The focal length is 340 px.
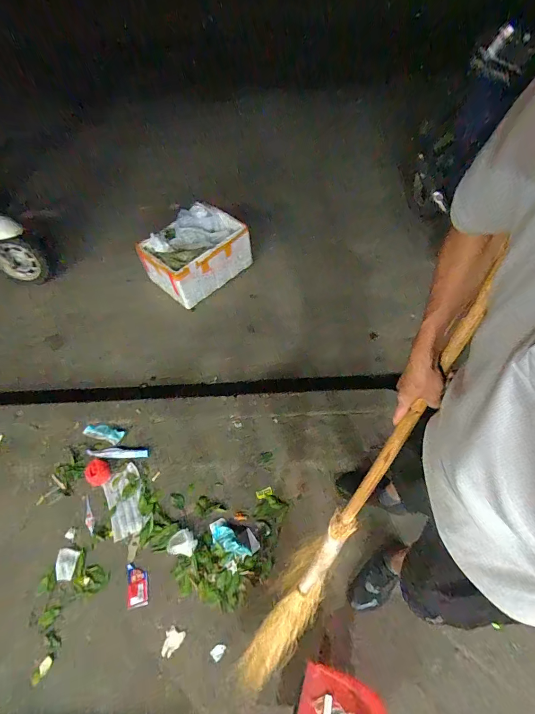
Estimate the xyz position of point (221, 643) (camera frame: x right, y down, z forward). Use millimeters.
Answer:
(-151, 941, 1126)

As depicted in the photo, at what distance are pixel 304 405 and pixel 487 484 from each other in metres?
1.290

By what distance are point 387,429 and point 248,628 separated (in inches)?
35.60

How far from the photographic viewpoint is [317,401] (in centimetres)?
165.5

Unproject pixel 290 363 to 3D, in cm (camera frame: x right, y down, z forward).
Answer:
(12.7, 3.5, 189.5)

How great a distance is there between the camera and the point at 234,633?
1145 mm

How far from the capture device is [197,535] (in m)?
1.313

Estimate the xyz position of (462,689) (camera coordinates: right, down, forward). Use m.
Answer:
(0.587, 0.999, 1.031)

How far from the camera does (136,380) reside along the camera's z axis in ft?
7.337

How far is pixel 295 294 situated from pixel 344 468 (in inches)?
48.99

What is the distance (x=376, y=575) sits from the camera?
1177 millimetres

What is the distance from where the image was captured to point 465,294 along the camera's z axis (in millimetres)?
524

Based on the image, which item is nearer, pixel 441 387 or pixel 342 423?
pixel 441 387

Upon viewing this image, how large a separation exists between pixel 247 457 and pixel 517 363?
1.350m

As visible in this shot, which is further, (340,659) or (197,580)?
(197,580)

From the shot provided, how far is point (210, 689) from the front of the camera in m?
1.070

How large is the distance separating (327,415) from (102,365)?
1438 millimetres

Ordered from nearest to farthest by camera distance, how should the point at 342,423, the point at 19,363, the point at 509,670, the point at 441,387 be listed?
the point at 441,387 < the point at 509,670 < the point at 342,423 < the point at 19,363

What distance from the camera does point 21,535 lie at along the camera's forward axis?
1.425 meters

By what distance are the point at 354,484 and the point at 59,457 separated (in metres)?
1.296

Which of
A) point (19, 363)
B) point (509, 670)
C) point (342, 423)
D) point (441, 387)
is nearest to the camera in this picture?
point (441, 387)

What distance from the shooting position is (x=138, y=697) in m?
1.071

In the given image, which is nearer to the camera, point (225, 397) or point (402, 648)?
point (402, 648)
